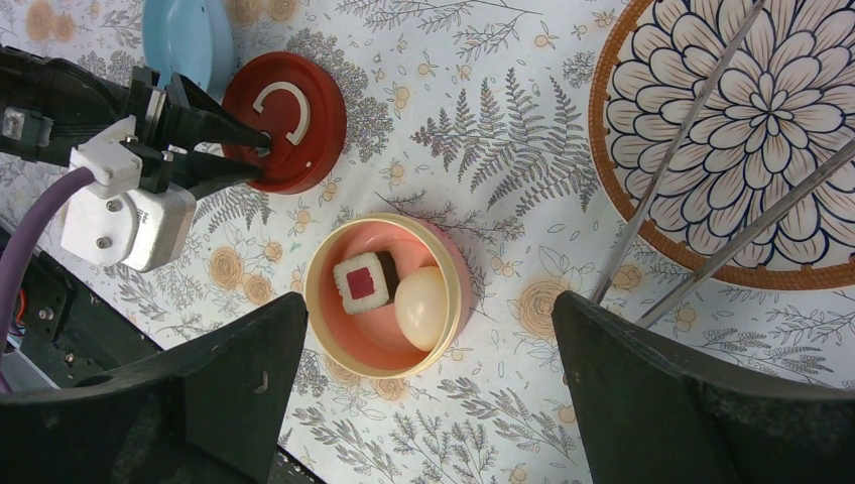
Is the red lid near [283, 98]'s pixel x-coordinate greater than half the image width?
no

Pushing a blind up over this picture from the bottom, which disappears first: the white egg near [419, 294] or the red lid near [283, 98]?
the white egg

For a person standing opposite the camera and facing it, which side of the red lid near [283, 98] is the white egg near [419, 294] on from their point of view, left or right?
left

